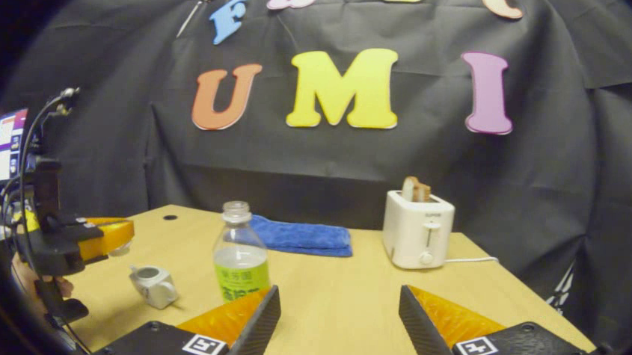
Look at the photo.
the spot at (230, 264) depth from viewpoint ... 22.2 centimeters
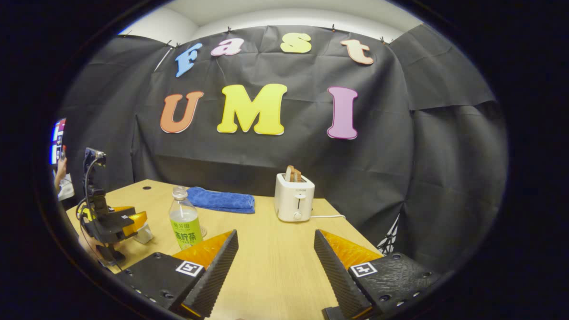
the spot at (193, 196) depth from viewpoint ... 61.6 centimeters
